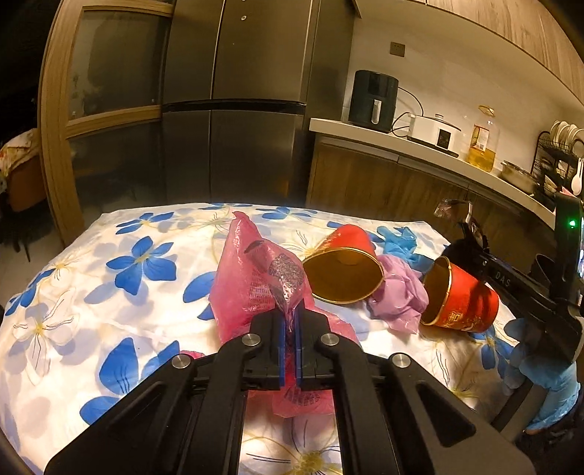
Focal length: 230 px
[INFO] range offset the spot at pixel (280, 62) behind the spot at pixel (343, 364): 51.9 cm
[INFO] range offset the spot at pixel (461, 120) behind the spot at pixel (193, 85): 18.7 cm
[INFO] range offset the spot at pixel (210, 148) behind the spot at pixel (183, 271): 60.2 cm
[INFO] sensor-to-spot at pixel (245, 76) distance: 63.8 cm
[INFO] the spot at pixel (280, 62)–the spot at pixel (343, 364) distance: 79.9 cm
